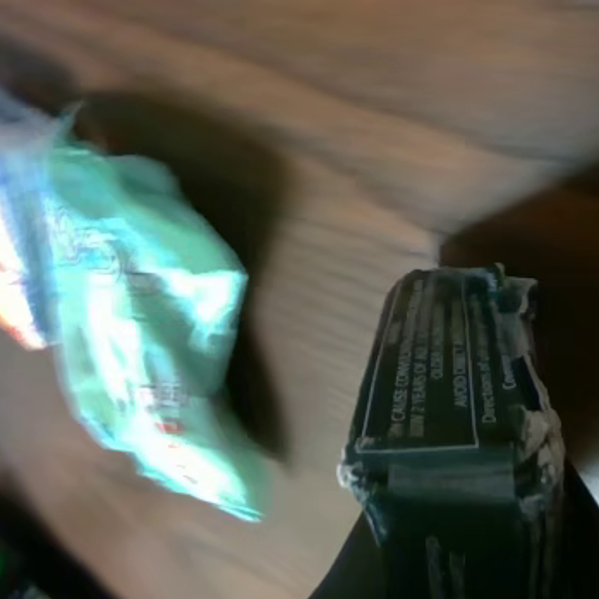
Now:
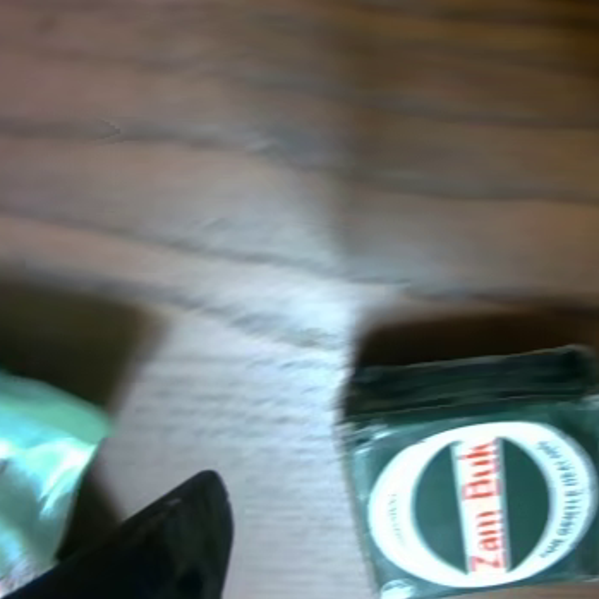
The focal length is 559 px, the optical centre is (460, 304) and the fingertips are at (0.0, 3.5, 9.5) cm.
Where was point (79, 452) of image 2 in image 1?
[222, 293]
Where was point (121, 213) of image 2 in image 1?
[278, 43]
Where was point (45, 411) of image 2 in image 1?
[186, 237]
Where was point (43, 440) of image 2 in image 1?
[183, 266]
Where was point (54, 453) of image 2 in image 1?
[200, 287]
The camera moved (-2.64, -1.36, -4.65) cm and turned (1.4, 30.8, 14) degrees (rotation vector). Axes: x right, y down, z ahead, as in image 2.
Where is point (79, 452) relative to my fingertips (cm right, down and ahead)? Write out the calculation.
Match in image 1: (222, 293)
Lens distortion: small
With the camera's turn undone = (222, 293) rotated by (-1.4, -30.8, -14) degrees = (-291, 446)
Parallax in x = -291 - 79 = -370 px
Pixels from centre = -291 - 460 = -751 px
Depth = (focal length · move right - pixels from centre · move ahead) / parallax = (559 · (-2.64) - (-751) · (-4.65)) / (-370) = (-1475.76 - 3492.15) / (-370) = -4967.91 / (-370) = 13.4 cm
Right of the camera = (x - centre x) · depth / focal length = (79 - 460) · 13.4 / 559 = -9.1 cm
Down from the camera = (y - centre y) · depth / focal length = (452 - 304) · 13.4 / 559 = 3.5 cm
Offset = (right, down, depth) - fingertips = (-9.1, 3.5, 13.4) - (0.0, 3.5, 9.5) = (-9.1, 0.0, 3.9) cm
Between the fingers? no
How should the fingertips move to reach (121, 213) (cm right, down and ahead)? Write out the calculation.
Match in image 1: (278, 43)
Lens distortion: small
With the camera's turn undone = (278, 43) rotated by (-1.4, -30.8, -14) degrees = (-273, 61)
Parallax in x = -273 - 121 = -394 px
Pixels from centre = -273 - 460 = -733 px
Depth = (focal length · move right - pixels from centre · move ahead) / parallax = (559 · (-2.64) - (-733) · (-4.65)) / (-394) = (-1475.76 - 3408.45) / (-394) = -4884.21 / (-394) = 12.4 cm
Right of the camera = (x - centre x) · depth / focal length = (121 - 460) · 12.4 / 559 = -7.5 cm
Down from the camera = (y - centre y) · depth / focal length = (213 - 304) · 12.4 / 559 = -2.0 cm
Offset = (right, down, depth) - fingertips = (-7.5, -2.0, 12.4) - (0.0, 3.5, 9.5) = (-7.5, -5.5, 2.9) cm
Between the fingers? no
